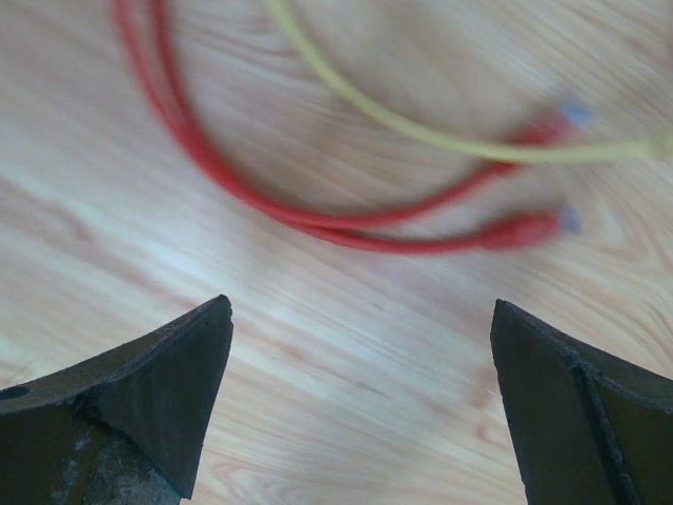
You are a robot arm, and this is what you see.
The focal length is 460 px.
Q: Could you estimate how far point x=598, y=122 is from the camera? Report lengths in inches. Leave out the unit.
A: 7.6
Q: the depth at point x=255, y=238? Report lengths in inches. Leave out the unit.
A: 8.1
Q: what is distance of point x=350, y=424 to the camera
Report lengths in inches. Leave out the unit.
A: 9.5
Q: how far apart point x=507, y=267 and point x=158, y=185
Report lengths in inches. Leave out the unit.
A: 6.4
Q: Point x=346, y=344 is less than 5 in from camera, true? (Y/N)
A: N
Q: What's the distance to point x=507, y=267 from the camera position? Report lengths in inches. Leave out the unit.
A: 8.5
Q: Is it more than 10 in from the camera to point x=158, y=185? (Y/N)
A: N
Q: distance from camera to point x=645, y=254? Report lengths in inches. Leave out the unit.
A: 8.5
